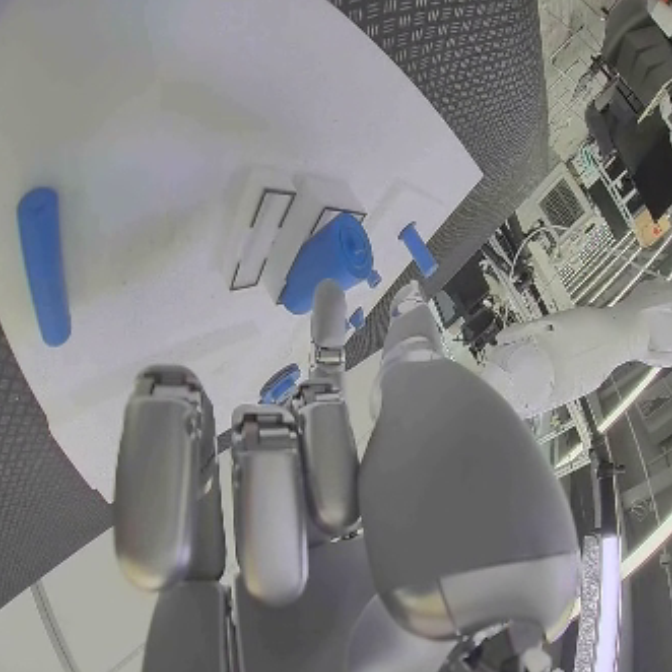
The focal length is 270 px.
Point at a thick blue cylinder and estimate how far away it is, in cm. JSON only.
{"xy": [342, 252], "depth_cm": 14.5}
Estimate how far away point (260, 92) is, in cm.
7.8
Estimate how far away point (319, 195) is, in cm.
13.0
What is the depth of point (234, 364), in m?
0.239
